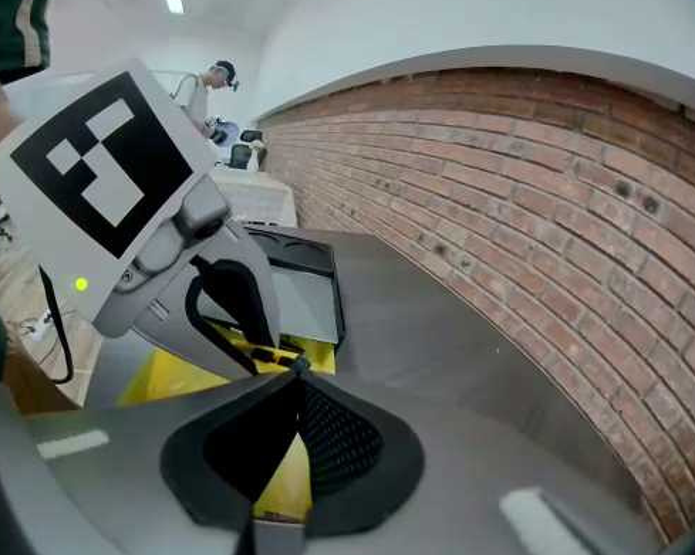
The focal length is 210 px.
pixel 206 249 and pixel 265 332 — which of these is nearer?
pixel 206 249

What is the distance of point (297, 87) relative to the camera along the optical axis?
1.279 metres

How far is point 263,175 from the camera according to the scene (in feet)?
5.530

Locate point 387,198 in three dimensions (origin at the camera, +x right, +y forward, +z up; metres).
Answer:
(0.173, 0.881, 0.330)

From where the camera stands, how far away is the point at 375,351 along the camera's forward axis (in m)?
0.355

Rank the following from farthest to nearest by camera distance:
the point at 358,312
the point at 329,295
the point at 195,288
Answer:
1. the point at 358,312
2. the point at 329,295
3. the point at 195,288

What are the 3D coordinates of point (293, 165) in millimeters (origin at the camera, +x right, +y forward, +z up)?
(-439, 1685, 975)

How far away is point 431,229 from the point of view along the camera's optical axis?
72.9cm

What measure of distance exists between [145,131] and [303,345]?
276 millimetres

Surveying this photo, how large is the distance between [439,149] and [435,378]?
27.52 inches

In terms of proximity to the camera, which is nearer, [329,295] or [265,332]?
[265,332]

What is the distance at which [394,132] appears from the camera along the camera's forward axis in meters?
0.810

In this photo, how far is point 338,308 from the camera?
29.5 centimetres

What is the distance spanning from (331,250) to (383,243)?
485 millimetres

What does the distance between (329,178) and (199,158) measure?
4.211 ft

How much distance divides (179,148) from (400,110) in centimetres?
99.8

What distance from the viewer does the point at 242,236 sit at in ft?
0.451

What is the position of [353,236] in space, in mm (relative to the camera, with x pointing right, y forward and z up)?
(25, 852, 163)

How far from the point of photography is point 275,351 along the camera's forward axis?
14.1 cm

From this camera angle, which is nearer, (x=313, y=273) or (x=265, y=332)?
(x=265, y=332)

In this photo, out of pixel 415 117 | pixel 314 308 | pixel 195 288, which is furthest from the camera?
pixel 415 117

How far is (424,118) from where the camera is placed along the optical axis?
2.264 feet

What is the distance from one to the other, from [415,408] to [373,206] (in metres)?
0.958
